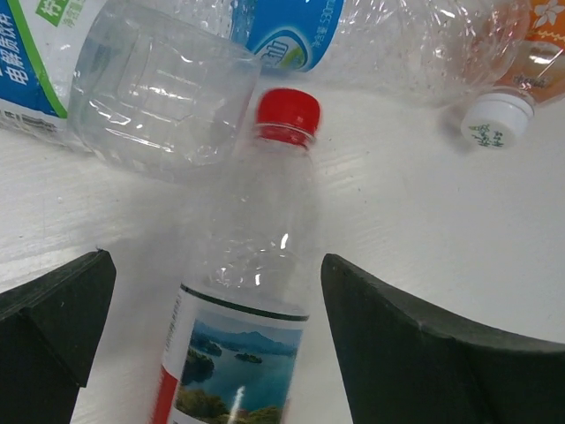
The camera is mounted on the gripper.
The side-to-side move that centers the gripper on the bottle @ column 553, row 66 is 18 cm to the right.
For the fingertips to be even with the bottle @ column 553, row 66, the arm must advance 11 cm.
